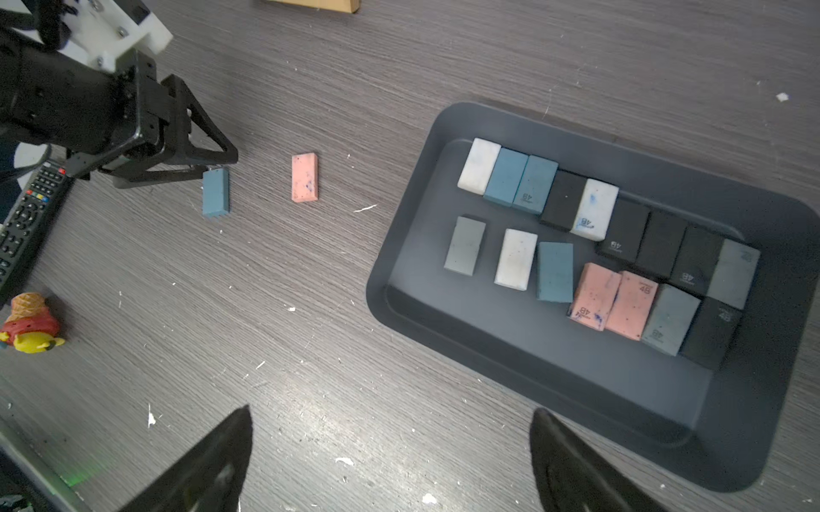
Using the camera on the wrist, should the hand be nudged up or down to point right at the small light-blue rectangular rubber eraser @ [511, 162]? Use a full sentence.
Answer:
To face the small light-blue rectangular rubber eraser @ [511, 162] head-on, the arm should shift in its camera frame up.
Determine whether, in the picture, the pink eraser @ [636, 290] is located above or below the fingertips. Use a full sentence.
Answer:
In the picture, the pink eraser @ [636, 290] is above the fingertips.
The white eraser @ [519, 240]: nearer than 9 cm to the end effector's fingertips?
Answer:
Nope.
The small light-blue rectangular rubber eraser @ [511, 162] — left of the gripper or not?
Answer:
Nope.
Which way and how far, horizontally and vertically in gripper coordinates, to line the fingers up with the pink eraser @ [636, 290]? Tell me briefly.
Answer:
Shift 18.0 cm right and 3.0 cm down.
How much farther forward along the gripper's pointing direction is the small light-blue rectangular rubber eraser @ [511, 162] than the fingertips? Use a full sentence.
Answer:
Along the gripper's pointing direction, the small light-blue rectangular rubber eraser @ [511, 162] lies ahead of the fingertips by 19.5 cm.
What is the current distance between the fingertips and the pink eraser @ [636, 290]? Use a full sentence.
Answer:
From the fingertips, the distance to the pink eraser @ [636, 290] comes to 22.0 cm.
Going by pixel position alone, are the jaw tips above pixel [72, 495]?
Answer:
Yep.
